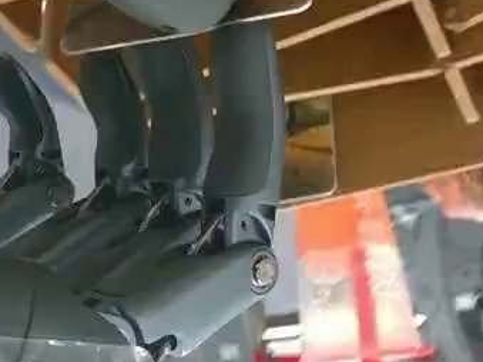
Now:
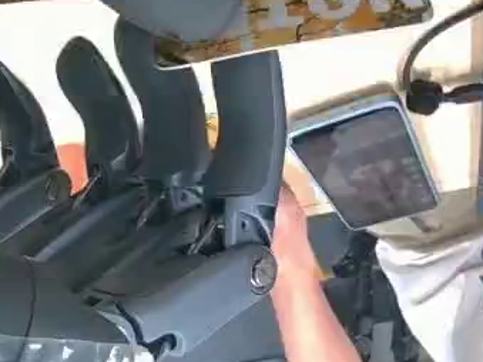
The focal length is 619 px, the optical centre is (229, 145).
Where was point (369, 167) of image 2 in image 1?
out of view
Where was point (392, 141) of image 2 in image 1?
out of view
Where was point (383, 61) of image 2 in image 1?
out of view
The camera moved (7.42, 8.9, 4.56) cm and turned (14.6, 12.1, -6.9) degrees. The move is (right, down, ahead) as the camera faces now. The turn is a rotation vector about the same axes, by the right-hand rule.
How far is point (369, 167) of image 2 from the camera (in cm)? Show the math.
Match in image 1: out of view, so can't triangulate
Estimated depth ~ 44.5 cm
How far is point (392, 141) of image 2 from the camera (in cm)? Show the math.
Match in image 1: out of view, so can't triangulate
Estimated depth ~ 42.0 cm
